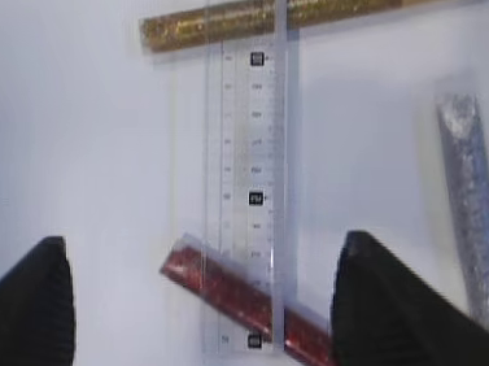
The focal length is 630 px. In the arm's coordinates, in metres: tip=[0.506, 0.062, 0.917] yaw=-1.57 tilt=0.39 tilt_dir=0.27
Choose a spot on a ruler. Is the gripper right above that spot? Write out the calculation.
Ruler: pixel (247, 122)
Where the gripper would land: (229, 167)
Offset right in the image: about 0.007 m
Offset up in the image: about 0.017 m
Image right, in the arm's axes = (cos(yaw), sin(yaw)) = (cos(-1.57), sin(-1.57)) = (0.001, -1.000)
Image up, in the arm's axes = (-sin(yaw), cos(yaw)) = (1.000, 0.001)
Move = offset right * image right + offset up * image up = 0.007 * (0.001, -1.000) + 0.017 * (1.000, 0.001) = (0.017, -0.007) m
Goal = tip + move = (0.506, 0.062) + (0.017, -0.007) = (0.523, 0.055) m
Distance to move = sqrt(0.017^2 + (-0.007)^2) = 0.018 m
Lined up (within 0.02 m)? 0.018 < 0.02, so yes
